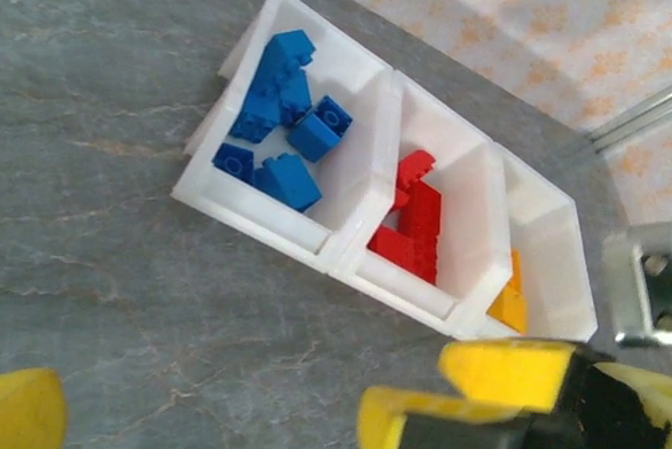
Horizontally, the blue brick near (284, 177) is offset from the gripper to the left.
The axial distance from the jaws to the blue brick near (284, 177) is 275 mm.
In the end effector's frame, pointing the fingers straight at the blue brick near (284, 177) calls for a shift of 25 mm to the left and 79 mm down.
